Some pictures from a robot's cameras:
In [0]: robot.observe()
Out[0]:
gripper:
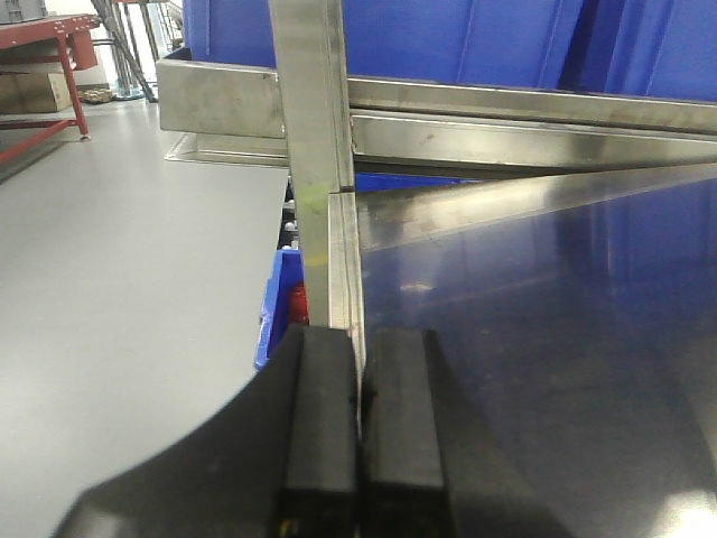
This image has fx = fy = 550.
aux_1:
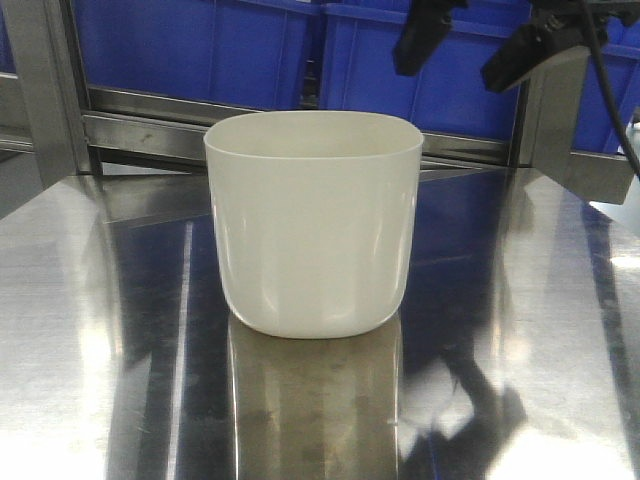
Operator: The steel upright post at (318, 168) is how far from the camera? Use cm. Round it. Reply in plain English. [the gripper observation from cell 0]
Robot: The steel upright post at (318, 168) sits about 54 cm away.
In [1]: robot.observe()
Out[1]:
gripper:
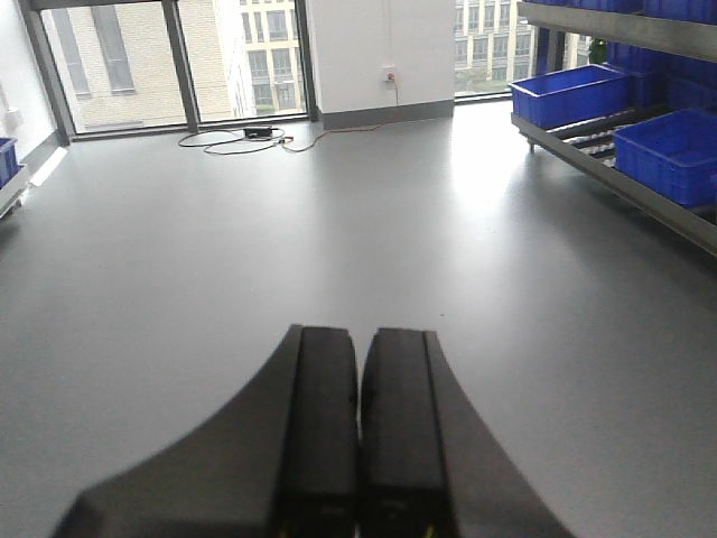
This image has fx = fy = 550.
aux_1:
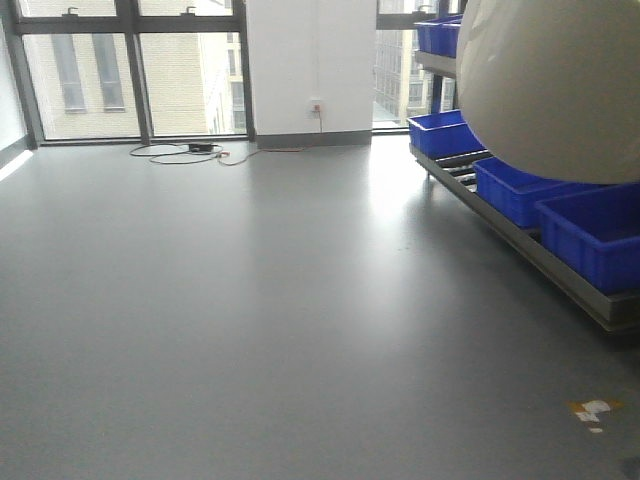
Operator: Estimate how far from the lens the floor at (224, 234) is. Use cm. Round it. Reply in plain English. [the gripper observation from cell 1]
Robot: It's roughly 224 cm from the lens.
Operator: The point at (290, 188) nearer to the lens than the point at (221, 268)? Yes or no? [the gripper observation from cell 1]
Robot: no
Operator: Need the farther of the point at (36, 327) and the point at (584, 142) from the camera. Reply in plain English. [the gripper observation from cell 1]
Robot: The point at (584, 142), by depth.
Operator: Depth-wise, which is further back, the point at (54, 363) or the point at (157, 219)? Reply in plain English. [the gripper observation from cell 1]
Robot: It's the point at (157, 219).
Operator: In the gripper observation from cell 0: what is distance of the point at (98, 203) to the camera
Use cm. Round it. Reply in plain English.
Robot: 245 cm from the camera.
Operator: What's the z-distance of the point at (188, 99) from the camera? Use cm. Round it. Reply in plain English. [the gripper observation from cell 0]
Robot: 55 cm, roughly.
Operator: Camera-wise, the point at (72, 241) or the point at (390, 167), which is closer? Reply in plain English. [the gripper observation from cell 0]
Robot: Pretty sure it's the point at (390, 167).
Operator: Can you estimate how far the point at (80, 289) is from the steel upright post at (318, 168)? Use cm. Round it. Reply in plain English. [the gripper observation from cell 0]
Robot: Straight line: 151 cm.
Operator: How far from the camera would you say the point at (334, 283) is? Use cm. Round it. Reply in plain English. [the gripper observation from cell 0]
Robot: Depth: 40 cm.
